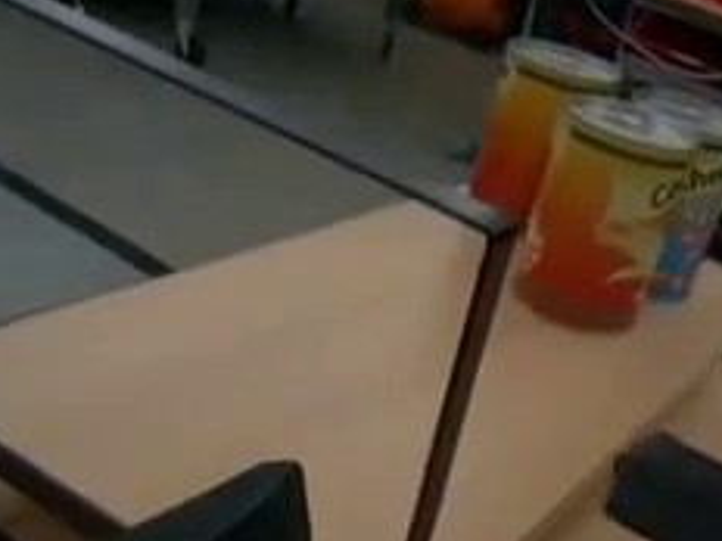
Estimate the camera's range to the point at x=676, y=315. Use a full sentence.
In camera coordinates, the point at x=676, y=315 has a depth of 53.6 centimetres.
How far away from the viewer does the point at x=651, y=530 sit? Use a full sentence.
The camera sees the point at x=651, y=530 at a depth of 20.0 centimetres.
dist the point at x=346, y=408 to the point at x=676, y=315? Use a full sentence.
Between the point at x=346, y=408 and the point at x=676, y=315, the distance is 23.2 centimetres.
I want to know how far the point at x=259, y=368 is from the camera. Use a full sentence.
The point at x=259, y=368 has a depth from the camera of 40.2 centimetres.
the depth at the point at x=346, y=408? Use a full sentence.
The point at x=346, y=408 appears at a camera distance of 38.8 centimetres.
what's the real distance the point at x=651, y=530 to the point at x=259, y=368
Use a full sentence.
A straight line from the point at x=651, y=530 to the point at x=259, y=368 would be 22.4 centimetres long.
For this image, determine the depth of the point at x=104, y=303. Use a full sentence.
The range from the camera to the point at x=104, y=303 is 42.1 centimetres.
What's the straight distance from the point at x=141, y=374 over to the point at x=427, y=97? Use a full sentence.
The real-world distance between the point at x=141, y=374 and the point at x=427, y=97 is approximately 350.4 centimetres.
